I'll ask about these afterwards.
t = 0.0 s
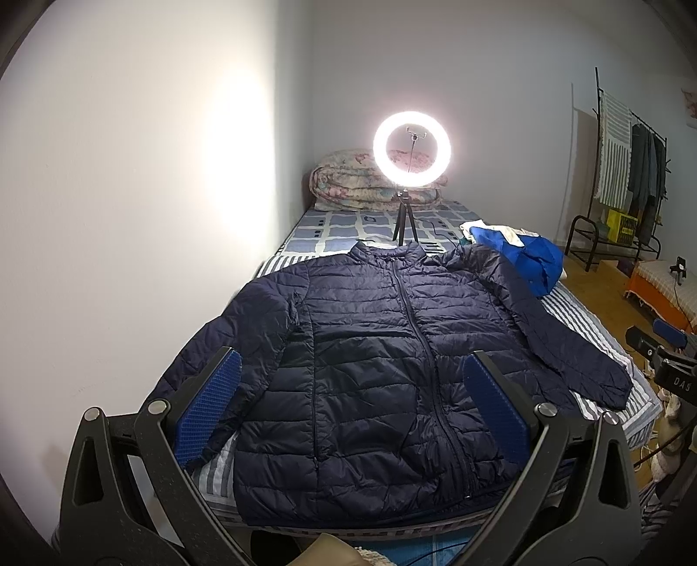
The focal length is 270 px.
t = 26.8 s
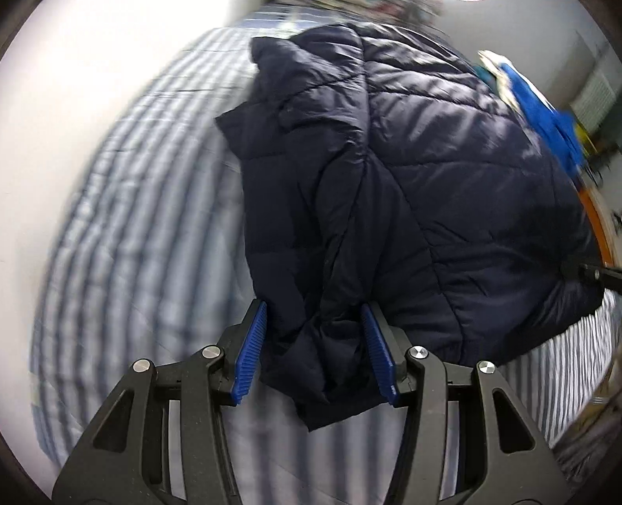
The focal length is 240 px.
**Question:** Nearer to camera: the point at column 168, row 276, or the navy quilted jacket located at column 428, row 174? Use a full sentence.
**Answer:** Checking the point at column 168, row 276 against the navy quilted jacket located at column 428, row 174, the one with less depth is the navy quilted jacket located at column 428, row 174.

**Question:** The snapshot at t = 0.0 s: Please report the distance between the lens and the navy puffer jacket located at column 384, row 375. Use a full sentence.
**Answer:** Measured from the camera, the navy puffer jacket located at column 384, row 375 is 422 mm away.

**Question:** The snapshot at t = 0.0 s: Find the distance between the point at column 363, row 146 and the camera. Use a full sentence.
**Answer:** The distance from the camera to the point at column 363, row 146 comes out to 1645 mm.

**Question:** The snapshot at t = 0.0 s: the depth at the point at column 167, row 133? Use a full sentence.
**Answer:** As far as I can tell, the point at column 167, row 133 is 326 mm from the camera.

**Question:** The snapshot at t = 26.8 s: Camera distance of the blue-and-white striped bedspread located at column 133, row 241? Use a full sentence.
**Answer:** Along the camera's viewing axis, the blue-and-white striped bedspread located at column 133, row 241 is 127 mm out.

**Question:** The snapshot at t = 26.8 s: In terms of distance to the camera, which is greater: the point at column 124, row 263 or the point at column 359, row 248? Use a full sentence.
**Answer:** Between the point at column 124, row 263 and the point at column 359, row 248, the more distant from the lens is the point at column 124, row 263.

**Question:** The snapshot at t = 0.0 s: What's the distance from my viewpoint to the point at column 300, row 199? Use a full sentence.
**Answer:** The point at column 300, row 199 sits 1426 mm from the camera.

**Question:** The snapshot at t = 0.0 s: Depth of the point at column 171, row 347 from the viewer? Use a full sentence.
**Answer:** The point at column 171, row 347 sits 391 mm from the camera.

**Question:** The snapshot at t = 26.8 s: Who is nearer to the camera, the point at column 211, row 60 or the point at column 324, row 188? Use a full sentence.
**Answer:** Of the two, the point at column 211, row 60 and the point at column 324, row 188, the one nearest the camera is the point at column 324, row 188.

